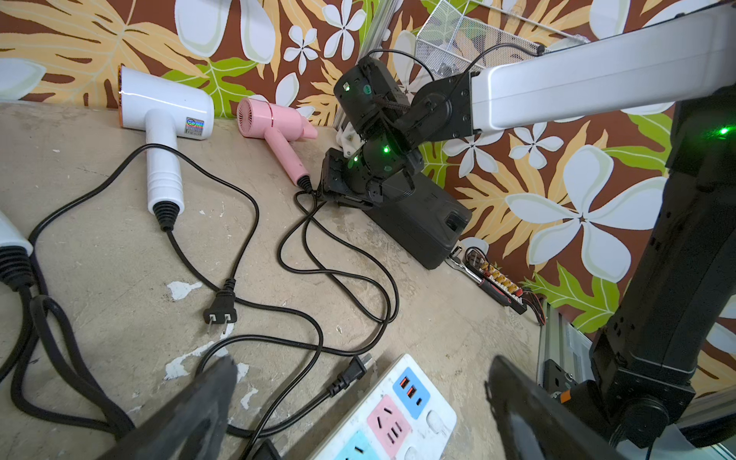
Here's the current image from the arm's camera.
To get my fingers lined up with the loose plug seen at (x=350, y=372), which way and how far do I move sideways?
For the loose plug seen at (x=350, y=372): 1.5 centimeters to the left.

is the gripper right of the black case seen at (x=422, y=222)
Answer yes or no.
no

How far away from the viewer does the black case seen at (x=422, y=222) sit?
Around 46.3 centimeters.

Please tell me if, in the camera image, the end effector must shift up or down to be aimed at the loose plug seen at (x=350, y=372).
Down, in the image.

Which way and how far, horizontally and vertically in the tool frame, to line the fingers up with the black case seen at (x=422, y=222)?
In gripper coordinates, pointing the fingers straight at the black case seen at (x=422, y=222) calls for a shift of 10.2 centimeters to the right and 11.6 centimeters down.

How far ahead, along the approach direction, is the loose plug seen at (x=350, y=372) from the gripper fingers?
Around 10.3 centimeters to go.

